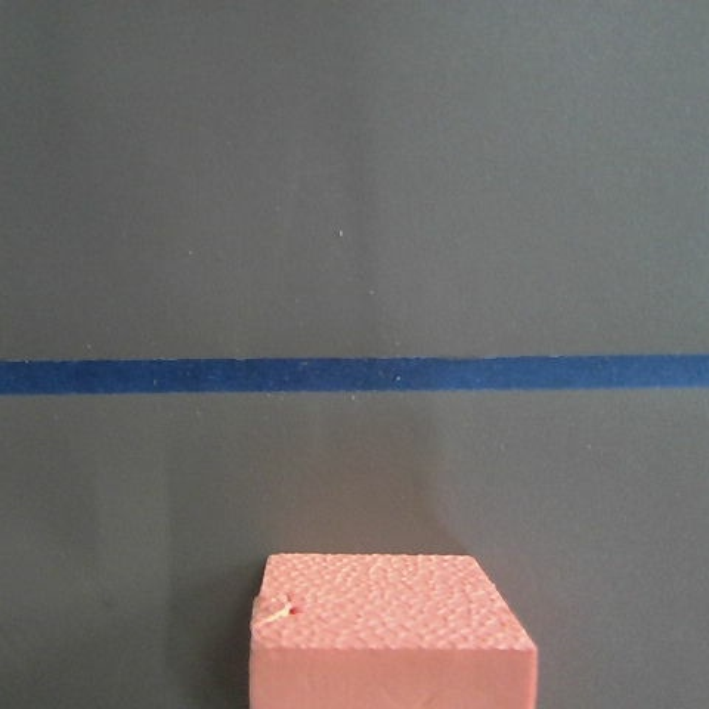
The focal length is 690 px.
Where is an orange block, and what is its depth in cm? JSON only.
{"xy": [353, 631], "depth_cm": 14.7}
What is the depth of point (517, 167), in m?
0.20
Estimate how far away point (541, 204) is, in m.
0.20
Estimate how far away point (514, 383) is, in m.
0.20
